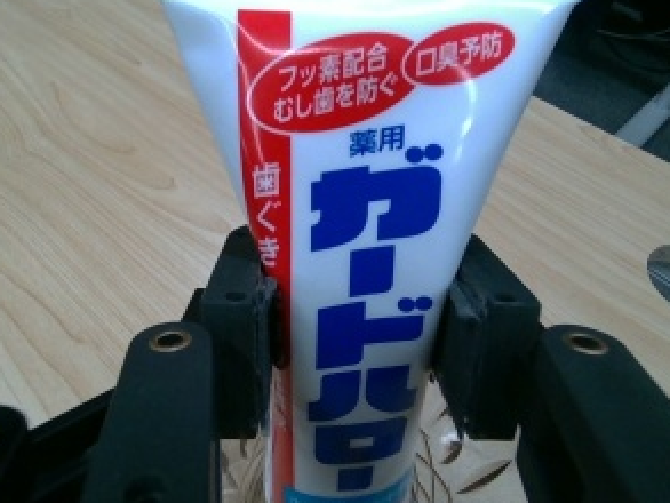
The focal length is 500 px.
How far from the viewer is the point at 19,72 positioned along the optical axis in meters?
0.343

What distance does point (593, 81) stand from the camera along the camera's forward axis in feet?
4.922

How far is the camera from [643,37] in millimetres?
1578

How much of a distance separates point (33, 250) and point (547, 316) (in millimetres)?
272

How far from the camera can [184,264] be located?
0.260m

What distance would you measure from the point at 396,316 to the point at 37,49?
39.8cm

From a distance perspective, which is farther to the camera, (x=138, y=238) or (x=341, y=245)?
(x=138, y=238)

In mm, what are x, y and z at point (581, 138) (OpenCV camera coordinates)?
(166, -77, 343)

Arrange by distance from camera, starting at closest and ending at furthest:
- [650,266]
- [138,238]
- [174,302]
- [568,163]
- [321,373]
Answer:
[321,373], [174,302], [138,238], [650,266], [568,163]

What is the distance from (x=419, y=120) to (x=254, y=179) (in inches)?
0.95

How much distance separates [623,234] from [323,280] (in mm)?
274

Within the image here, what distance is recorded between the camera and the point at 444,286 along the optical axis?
8.3 cm

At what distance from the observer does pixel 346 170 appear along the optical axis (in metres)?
0.070

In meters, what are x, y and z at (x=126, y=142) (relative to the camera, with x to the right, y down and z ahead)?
(-0.133, -0.069, 0.309)

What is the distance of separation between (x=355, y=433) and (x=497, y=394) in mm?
29

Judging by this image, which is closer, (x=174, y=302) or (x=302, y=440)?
(x=302, y=440)

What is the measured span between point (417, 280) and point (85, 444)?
0.053m

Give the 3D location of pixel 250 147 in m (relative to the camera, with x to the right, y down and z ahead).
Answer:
(-0.012, -0.014, 0.068)

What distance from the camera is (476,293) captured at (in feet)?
0.261

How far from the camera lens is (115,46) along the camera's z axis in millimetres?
368

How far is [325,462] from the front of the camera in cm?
9.8

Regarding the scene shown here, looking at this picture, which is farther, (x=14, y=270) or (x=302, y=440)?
(x=14, y=270)

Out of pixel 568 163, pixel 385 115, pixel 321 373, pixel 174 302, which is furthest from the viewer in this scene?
pixel 568 163
